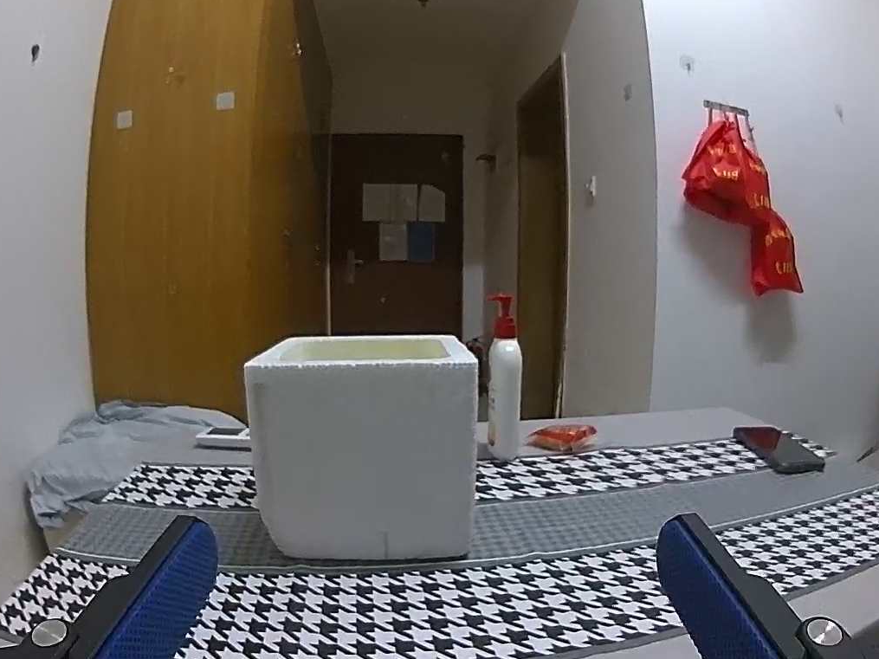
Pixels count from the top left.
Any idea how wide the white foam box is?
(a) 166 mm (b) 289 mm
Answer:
a
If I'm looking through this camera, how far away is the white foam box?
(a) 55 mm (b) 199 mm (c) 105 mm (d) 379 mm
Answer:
d
